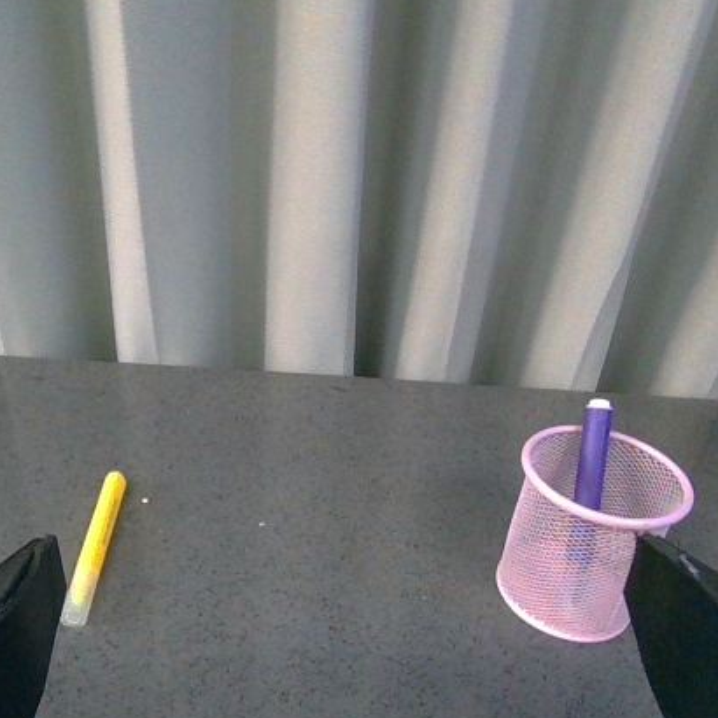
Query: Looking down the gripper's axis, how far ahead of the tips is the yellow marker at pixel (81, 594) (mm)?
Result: 226 millimetres
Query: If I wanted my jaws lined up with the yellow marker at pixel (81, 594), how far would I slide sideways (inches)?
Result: 5 inches left
